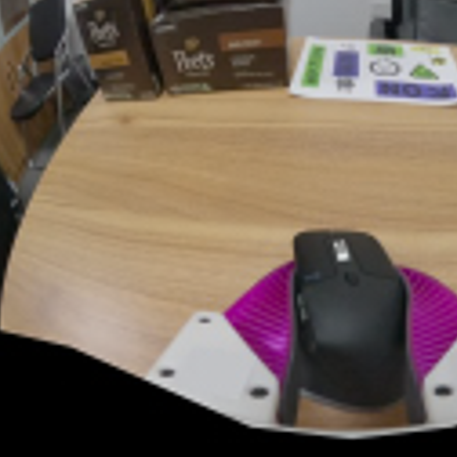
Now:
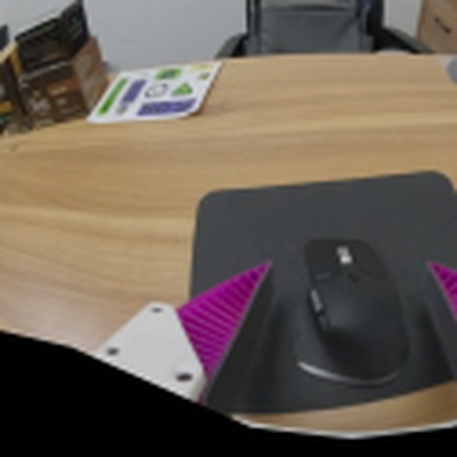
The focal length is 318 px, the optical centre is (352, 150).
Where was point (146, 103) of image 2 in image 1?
[382, 81]
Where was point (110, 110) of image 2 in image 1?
[322, 83]
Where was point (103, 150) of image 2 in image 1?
[348, 137]
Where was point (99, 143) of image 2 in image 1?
[334, 126]
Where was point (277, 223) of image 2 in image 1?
out of view
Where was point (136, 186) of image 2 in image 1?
[441, 190]
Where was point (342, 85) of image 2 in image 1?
out of view
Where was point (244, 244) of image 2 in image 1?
out of view
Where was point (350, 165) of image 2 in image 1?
out of view
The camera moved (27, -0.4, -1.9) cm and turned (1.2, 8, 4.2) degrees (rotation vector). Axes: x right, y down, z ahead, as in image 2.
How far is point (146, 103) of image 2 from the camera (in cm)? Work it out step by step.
Match in image 1: (382, 81)
Lens distortion: too large to triangulate
Depth ~ 37.8 cm
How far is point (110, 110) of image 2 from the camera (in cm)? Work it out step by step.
Match in image 1: (322, 83)
Lens distortion: too large to triangulate
Depth ~ 36.2 cm
